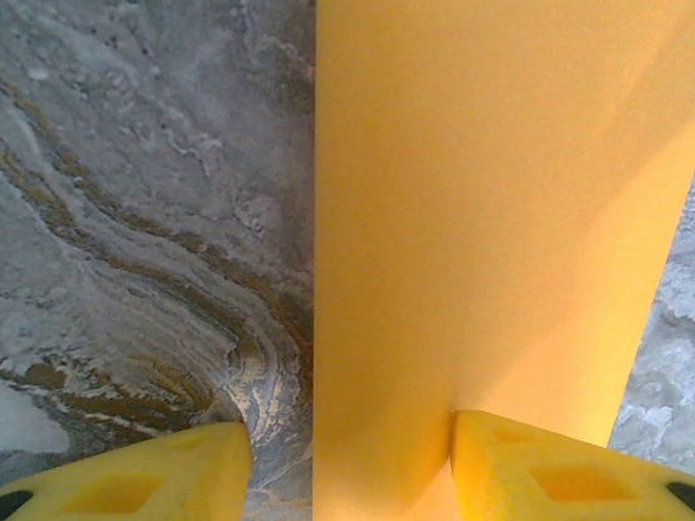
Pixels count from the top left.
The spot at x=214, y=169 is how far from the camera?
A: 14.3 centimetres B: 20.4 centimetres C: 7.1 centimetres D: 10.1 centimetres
C: 7.1 centimetres
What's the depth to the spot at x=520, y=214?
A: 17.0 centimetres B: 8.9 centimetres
B: 8.9 centimetres
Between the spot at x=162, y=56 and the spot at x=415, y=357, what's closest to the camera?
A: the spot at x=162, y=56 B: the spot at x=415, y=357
A: the spot at x=162, y=56
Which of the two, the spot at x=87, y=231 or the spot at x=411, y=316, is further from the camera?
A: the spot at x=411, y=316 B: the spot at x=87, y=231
A: the spot at x=411, y=316
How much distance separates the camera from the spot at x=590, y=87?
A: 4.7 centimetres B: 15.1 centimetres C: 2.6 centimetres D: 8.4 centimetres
D: 8.4 centimetres
